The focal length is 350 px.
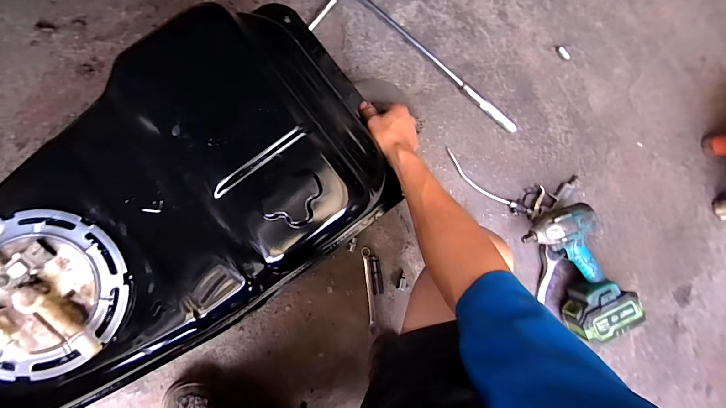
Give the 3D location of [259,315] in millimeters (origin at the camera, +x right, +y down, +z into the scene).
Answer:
(-211, 227, 705)

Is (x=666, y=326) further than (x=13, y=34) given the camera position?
Yes

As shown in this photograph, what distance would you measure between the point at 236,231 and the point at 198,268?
0.216 ft

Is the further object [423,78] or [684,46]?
[684,46]

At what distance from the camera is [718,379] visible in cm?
74.8

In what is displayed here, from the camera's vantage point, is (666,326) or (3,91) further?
(666,326)

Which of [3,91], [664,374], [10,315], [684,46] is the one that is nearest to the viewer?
[10,315]

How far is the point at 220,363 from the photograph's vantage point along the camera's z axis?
2.192 feet

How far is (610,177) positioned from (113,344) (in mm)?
952

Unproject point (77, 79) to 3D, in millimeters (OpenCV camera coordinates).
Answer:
(-560, -245, 678)

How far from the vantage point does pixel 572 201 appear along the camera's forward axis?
2.447 ft

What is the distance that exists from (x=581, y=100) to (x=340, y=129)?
648 mm

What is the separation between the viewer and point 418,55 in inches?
29.59

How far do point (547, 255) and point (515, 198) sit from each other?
0.447 feet

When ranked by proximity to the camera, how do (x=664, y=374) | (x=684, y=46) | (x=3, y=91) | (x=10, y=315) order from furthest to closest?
(x=684, y=46), (x=664, y=374), (x=3, y=91), (x=10, y=315)

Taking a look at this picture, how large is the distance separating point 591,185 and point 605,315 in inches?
10.89

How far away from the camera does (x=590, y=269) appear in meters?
0.684

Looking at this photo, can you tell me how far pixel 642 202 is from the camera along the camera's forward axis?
784mm

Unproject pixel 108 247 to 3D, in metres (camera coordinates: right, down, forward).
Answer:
(-0.293, 0.050, 0.398)

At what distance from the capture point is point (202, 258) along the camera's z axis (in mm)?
420

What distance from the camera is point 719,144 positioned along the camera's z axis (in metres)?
0.764

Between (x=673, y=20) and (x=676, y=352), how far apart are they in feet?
2.582

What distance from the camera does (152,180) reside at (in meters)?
0.419
